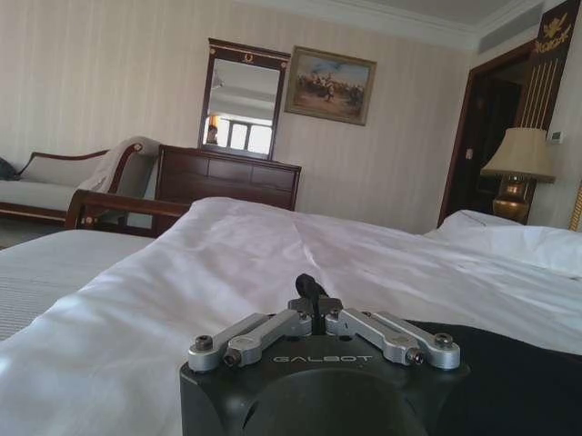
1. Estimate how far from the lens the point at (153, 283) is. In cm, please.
41.1 centimetres.
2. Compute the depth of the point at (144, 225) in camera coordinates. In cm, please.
338.6 centimetres.
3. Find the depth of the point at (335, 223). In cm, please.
121.5 centimetres.
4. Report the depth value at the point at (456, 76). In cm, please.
355.4 centimetres.
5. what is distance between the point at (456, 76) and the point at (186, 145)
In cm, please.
272.7 centimetres.
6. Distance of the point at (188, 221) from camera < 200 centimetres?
Yes.
